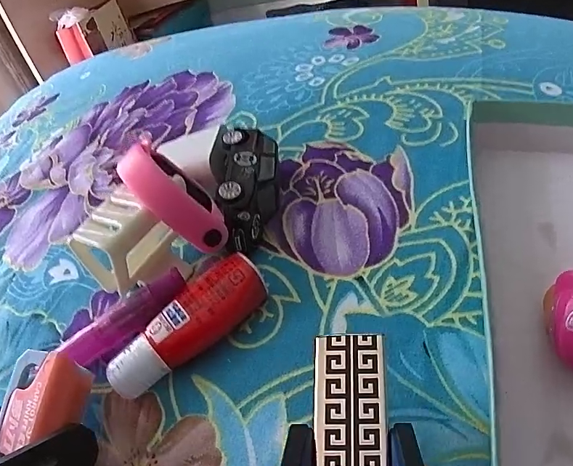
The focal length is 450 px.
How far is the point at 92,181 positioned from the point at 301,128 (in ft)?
0.492

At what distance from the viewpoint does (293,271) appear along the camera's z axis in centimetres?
19.6

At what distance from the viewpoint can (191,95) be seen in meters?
0.339

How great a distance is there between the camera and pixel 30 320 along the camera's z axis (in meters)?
0.219

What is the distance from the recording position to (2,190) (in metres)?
0.329

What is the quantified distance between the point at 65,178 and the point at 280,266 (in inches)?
8.26

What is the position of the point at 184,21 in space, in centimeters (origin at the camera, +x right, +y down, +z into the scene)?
(-40.1, -81.8, 154.1)

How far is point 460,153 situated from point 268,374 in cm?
15.1

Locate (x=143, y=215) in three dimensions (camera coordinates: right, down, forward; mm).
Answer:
(-60, -9, 181)

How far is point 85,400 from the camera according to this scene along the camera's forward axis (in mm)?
148

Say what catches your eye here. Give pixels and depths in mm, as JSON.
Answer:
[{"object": "lighter", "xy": [351, 456], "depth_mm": 104}]

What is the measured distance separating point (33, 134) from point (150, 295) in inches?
13.03

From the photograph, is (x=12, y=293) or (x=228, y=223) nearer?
(x=228, y=223)

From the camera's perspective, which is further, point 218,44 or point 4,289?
point 218,44

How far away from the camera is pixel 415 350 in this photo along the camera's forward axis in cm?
15.2

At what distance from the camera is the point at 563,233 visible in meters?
0.167

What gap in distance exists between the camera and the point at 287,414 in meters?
0.149

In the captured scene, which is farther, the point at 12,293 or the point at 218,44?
the point at 218,44
